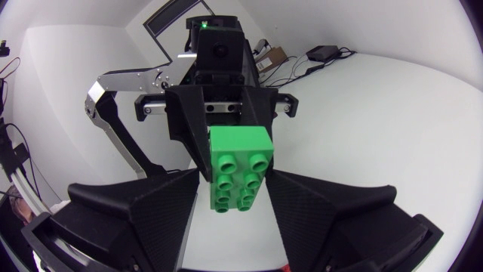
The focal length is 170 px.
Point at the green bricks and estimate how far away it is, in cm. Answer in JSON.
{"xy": [239, 173], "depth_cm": 9.0}
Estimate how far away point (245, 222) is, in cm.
32.5
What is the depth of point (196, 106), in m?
0.12
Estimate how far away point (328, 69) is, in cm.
70.6
